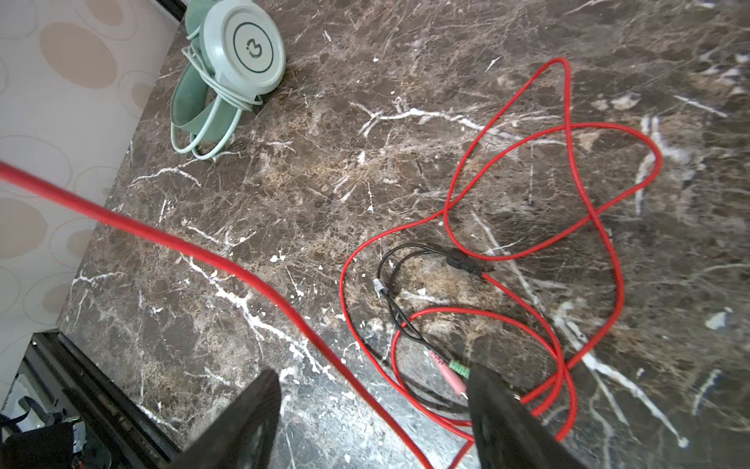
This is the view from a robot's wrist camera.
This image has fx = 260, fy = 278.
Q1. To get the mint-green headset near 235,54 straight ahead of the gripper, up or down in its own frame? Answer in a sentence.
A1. To aim directly at the mint-green headset near 235,54, the end effector must shift, in its own frame, up.

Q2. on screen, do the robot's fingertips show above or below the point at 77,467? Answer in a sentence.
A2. In the picture, the robot's fingertips are above the point at 77,467.

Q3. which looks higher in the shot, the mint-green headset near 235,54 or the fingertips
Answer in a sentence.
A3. The mint-green headset near 235,54 is higher in the shot.

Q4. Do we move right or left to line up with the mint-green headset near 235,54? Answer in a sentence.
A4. Horizontally, the mint-green headset near 235,54 is offset from the gripper to the left.

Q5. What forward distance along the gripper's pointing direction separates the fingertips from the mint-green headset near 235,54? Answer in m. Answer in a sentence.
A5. Along the tool axis, the mint-green headset near 235,54 sits beyond the tool tip by 0.322 m.

